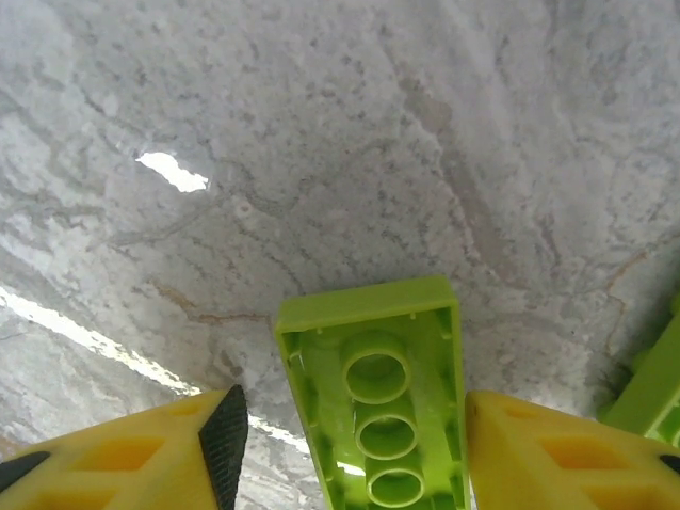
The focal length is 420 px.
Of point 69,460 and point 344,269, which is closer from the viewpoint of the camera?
point 69,460

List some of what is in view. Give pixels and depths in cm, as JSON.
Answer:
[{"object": "green brick", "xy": [372, 394], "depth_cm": 7.8}]

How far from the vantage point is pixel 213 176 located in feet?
0.24

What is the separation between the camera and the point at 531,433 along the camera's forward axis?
0.225ft

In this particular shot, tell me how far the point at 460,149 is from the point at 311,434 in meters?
0.06

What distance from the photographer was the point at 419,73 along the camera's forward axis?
0.07 metres

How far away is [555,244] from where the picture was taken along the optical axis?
81mm

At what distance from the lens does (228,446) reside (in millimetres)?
82

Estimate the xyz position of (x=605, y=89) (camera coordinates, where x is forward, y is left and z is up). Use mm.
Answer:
(69, -44, 28)

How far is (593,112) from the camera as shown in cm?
7.0

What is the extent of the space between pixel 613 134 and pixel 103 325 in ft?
0.35

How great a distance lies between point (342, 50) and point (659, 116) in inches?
2.18

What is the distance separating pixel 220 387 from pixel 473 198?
6.9 cm

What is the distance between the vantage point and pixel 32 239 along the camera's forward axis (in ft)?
0.26

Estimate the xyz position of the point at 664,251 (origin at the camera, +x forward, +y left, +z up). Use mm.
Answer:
(81, -64, 1)

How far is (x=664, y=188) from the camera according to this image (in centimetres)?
7.6
